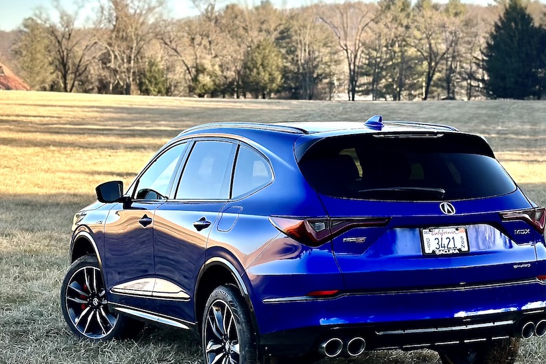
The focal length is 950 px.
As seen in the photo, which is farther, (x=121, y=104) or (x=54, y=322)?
(x=121, y=104)

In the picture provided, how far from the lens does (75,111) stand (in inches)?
2247

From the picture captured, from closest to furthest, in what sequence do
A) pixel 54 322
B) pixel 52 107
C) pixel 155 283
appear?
1. pixel 155 283
2. pixel 54 322
3. pixel 52 107

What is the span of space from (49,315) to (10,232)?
5934mm

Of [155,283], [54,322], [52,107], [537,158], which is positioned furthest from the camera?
[52,107]

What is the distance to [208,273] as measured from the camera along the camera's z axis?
605 cm

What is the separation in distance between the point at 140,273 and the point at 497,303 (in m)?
2.75

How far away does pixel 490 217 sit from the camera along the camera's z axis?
5.60 m

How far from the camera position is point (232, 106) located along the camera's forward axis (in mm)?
68694

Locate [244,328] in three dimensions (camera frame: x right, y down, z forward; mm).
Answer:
(-163, 845, 5504)

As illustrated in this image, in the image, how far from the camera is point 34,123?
4758 cm

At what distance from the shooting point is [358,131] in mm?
5673

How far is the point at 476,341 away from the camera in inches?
220

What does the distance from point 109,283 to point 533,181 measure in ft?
61.0

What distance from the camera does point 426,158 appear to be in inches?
230

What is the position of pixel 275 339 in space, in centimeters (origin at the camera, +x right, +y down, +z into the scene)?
(2, 88, 533)

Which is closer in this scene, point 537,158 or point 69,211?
point 69,211

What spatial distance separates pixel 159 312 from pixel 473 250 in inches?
95.5

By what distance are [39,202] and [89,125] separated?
29.4m

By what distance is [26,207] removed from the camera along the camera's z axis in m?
18.0

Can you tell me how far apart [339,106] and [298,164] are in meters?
64.8

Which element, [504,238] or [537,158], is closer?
[504,238]

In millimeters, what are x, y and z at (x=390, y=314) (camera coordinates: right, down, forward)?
(656, 742, 5279)
